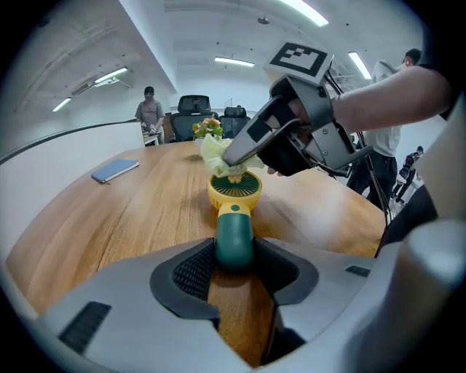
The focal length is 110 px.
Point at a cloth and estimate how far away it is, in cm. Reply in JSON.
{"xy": [212, 149], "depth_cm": 15.9}
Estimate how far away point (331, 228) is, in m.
0.129
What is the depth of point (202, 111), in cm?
98.8
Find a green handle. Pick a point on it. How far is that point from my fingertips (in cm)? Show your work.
Where the fingertips would meet: pixel (240, 236), depth: about 11.0 cm
Green handle: pixel (234, 242), depth: about 9.1 cm
Ahead = object depth - fingertip depth = 9.1 - 11.0 = -1.9 cm
Right of the fingertips: about -0.7 cm
Down from the fingertips: about -0.3 cm
Total distance = sqrt(ahead^2 + right^2 + down^2) = sqrt((-1.9)^2 + (-0.7)^2 + (-0.3)^2) = 2.0 cm
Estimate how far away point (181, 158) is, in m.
0.395
